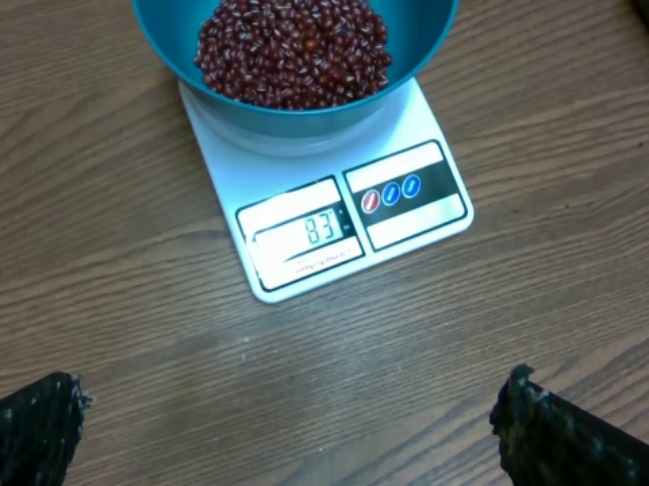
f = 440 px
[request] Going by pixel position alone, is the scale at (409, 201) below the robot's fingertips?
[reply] No.
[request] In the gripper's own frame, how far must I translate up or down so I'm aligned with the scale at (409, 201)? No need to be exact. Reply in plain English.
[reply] The up/down offset of the scale at (409, 201) from the tool axis, in the gripper's frame, is 0.03 metres down.
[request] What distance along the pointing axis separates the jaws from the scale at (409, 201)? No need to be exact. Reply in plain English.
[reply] The forward distance from the fingertips along the gripper's pointing direction to the scale at (409, 201) is 0.19 metres.
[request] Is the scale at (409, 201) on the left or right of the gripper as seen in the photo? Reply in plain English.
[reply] Aligning the TCP with the scale at (409, 201) requires a shift to the right.
